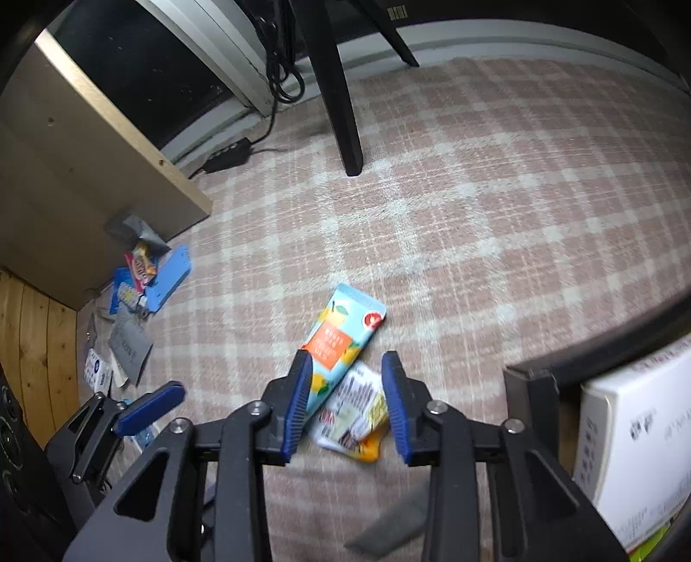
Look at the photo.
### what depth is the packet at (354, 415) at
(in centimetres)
15.0

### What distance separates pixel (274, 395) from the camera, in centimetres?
8.3

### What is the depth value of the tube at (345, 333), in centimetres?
15.0

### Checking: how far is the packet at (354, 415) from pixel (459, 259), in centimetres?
11.3

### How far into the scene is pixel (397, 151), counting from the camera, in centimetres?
17.8

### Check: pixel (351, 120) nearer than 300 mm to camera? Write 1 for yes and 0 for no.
1

